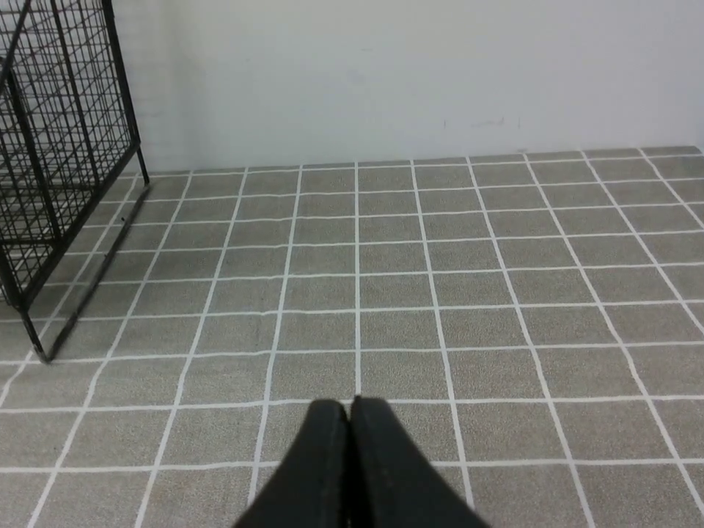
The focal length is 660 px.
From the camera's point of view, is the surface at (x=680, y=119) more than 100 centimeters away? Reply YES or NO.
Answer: NO
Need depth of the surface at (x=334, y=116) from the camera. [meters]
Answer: 0.572 meters
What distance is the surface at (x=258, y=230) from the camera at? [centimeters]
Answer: 50.3 centimeters
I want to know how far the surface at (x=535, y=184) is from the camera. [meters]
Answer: 0.553 meters
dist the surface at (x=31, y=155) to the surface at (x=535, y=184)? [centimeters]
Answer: 37.8 centimeters
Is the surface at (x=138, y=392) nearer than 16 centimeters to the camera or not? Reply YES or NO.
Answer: NO
